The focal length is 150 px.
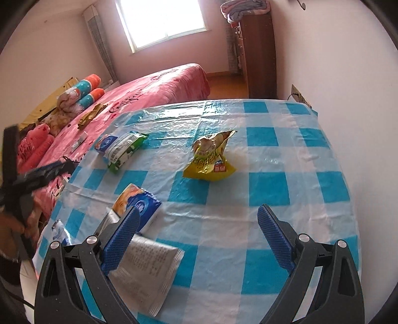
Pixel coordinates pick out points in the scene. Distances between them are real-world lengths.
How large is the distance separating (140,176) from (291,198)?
243mm

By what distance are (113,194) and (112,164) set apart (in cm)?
6.7

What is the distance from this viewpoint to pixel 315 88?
1.747 ft

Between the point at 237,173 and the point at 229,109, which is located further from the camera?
the point at 229,109

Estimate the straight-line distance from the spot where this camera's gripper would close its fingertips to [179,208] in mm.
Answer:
82

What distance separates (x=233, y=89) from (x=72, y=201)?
1.96 m

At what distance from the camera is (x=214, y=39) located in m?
1.80

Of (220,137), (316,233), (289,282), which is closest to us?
(289,282)

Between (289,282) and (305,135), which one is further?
(305,135)

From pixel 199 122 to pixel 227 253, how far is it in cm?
26.4

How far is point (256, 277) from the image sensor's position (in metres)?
0.12

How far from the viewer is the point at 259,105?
334 mm

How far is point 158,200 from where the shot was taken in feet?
0.71

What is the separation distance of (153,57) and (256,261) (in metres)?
2.96

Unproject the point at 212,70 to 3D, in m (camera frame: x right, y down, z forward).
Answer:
(0.216, -1.587, 2.212)

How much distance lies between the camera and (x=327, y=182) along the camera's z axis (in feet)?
0.56

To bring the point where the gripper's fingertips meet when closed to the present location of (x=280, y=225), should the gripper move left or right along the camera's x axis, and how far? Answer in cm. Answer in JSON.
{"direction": "right", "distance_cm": 4.8}

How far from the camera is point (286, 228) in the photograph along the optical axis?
76 millimetres

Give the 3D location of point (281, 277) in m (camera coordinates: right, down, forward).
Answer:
(0.089, 0.122, 0.116)

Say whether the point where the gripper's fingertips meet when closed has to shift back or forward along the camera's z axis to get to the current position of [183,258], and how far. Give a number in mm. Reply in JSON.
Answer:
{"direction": "forward", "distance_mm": 27}

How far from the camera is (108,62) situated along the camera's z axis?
6.793ft

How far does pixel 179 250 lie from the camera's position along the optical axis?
5.79 inches

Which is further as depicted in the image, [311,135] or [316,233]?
[311,135]

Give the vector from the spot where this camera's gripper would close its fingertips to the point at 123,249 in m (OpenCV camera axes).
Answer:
(-0.049, 0.016, -0.052)

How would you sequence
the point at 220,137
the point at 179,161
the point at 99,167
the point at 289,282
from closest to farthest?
the point at 289,282
the point at 220,137
the point at 179,161
the point at 99,167

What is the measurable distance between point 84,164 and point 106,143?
9.4 cm

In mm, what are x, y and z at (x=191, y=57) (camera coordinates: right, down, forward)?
(-137, -1774, 2094)
